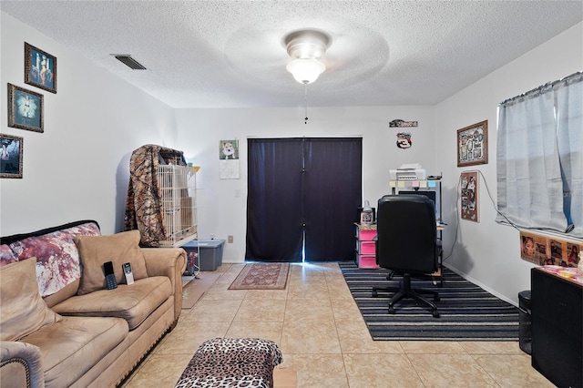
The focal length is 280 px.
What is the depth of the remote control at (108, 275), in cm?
219.9
